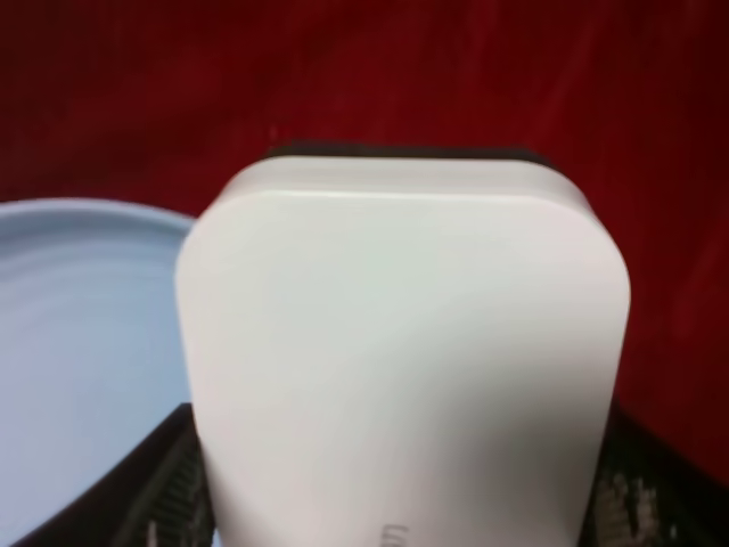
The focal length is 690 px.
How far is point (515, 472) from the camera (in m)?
0.105
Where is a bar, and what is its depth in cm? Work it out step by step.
Position in the image: (399, 352)
Edges: (185, 350), (621, 350)
Size in pixels = 621 - 185 = 436 px
Actual size ≈ 6.0 cm
Distance = focal length * actual size / size in pixels = 690 * 6.0 / 436 = 9.5 cm
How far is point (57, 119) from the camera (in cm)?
22.0
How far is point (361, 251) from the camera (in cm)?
8.9
